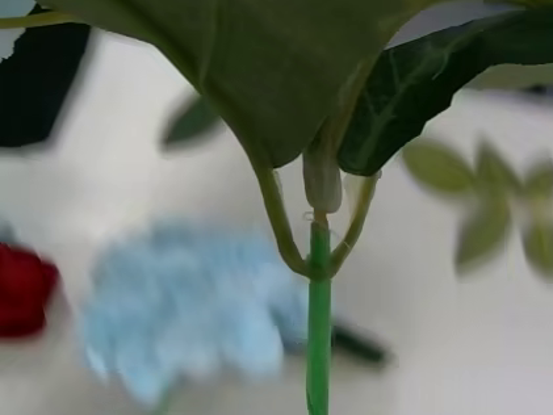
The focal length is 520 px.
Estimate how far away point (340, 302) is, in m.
0.38
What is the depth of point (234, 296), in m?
0.28
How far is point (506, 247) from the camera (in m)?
0.37
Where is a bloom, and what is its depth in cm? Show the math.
Position in the image: (163, 306)
Edges: (80, 330), (298, 279)
Size in pixels = √((298 − 80)² + (330 − 279)²) = 224 px
True size ≈ 12.3 cm
Distance from the camera = focal length × true size / size in pixels = 520 × 12.3 / 224 = 28.6 cm
